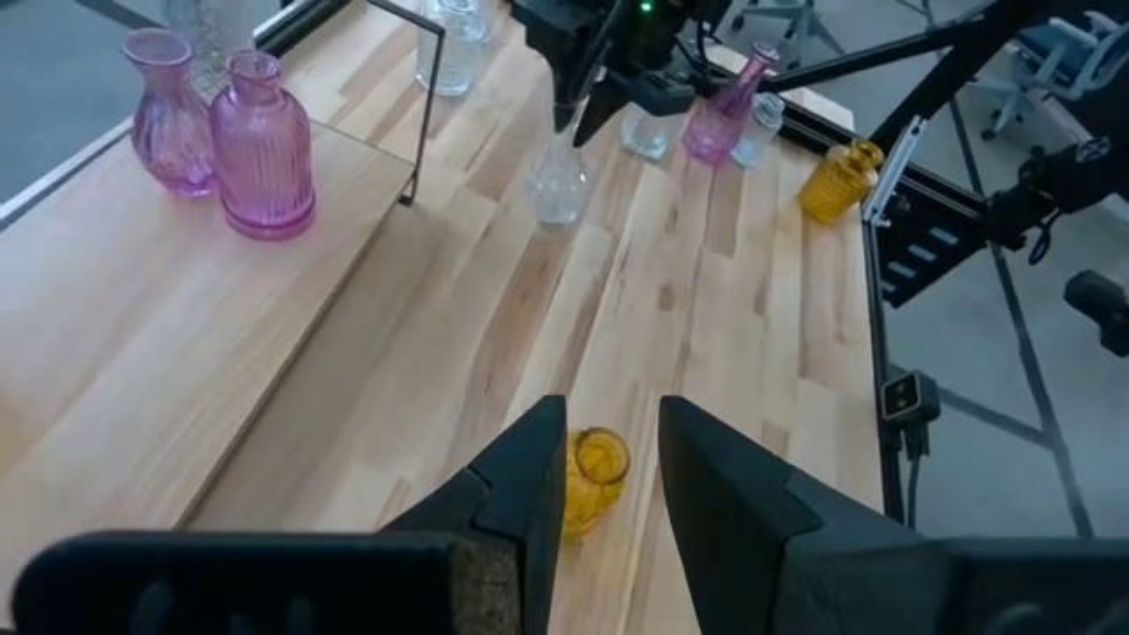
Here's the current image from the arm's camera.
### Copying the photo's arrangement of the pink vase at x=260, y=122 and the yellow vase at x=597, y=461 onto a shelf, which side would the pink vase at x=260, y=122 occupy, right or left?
Left

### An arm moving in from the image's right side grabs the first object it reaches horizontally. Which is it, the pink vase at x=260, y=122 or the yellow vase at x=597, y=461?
The yellow vase

